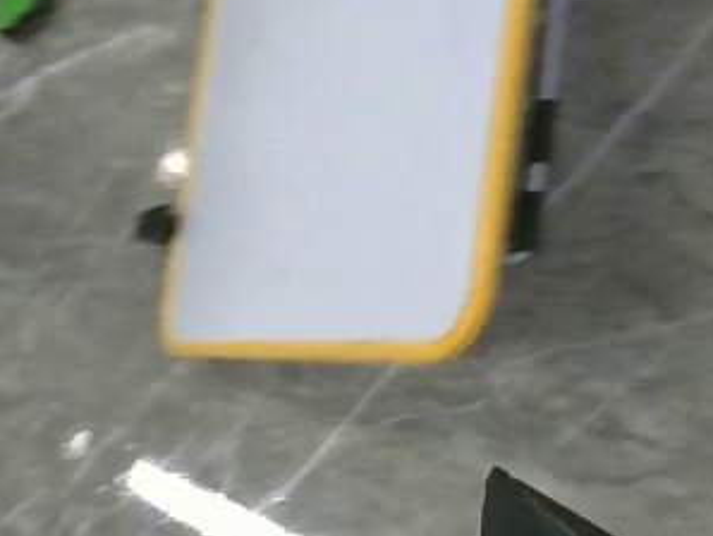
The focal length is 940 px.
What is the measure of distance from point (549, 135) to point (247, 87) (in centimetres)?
12.5

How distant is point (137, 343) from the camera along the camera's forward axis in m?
0.458

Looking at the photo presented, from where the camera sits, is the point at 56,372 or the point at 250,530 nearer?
the point at 250,530

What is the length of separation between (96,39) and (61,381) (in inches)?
7.09

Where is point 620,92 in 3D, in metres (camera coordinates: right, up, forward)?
(0.107, 0.071, 0.412)

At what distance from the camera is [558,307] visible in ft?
1.319

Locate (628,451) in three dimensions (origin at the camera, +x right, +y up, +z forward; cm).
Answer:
(10.8, -7.4, 38.3)

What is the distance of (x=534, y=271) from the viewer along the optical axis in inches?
16.06

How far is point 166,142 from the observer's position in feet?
1.553

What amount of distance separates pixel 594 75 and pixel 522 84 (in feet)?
0.530

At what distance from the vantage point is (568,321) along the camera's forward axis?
40.0 centimetres

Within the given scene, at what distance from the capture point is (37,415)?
468mm

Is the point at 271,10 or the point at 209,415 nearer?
the point at 271,10

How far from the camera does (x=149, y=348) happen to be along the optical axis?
45.5 centimetres

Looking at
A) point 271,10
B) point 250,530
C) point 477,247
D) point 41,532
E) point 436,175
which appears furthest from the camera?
point 41,532

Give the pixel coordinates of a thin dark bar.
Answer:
[544, 99]

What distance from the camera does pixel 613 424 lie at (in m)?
0.387

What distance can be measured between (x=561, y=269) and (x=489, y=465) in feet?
0.285
